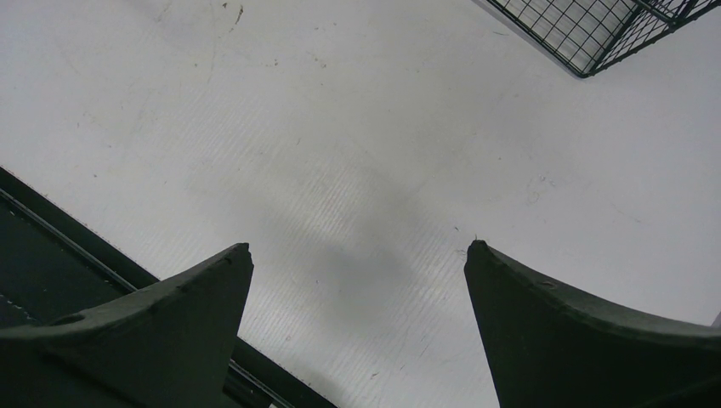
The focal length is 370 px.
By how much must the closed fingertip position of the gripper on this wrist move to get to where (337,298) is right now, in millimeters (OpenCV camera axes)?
(-19, 60, 162)

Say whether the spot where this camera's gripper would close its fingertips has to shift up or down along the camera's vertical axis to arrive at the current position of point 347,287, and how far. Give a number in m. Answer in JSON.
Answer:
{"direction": "down", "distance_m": 0.051}

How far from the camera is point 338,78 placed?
32.2cm

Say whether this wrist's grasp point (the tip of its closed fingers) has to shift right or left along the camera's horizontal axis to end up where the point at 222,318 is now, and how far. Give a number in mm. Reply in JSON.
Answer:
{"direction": "left", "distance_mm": 43}

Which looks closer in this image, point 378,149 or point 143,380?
point 143,380

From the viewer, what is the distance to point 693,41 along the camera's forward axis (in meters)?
0.318

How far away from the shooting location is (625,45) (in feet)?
1.017

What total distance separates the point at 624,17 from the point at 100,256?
19.92 inches

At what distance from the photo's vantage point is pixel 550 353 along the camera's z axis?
83mm

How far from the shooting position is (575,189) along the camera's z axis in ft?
1.024

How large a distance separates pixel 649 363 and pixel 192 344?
9.9cm

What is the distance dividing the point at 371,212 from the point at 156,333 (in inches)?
9.53

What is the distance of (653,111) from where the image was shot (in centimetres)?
31.5

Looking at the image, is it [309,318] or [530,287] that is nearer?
[530,287]

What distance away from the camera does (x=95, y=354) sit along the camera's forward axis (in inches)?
2.44

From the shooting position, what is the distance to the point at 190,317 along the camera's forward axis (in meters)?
0.096

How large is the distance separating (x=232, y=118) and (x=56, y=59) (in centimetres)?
17.2

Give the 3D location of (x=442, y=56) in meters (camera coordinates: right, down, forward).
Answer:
(0.072, -0.132, 0.321)

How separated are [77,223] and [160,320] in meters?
0.316

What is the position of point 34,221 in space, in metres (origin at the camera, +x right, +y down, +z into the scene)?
(-0.290, 0.013, 0.323)

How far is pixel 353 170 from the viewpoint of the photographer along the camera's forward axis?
31.7 cm

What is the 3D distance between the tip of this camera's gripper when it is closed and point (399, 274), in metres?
0.170

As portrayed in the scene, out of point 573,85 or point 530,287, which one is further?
point 573,85

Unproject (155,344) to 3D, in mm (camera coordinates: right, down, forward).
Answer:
(-45, 30, 80)

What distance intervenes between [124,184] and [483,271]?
0.320 meters
